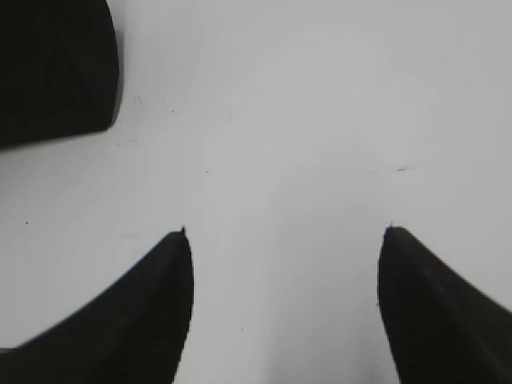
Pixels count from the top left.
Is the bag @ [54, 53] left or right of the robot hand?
Left.
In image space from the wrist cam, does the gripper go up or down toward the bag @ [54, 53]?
Up.
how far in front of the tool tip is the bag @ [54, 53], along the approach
~11.1 inches.
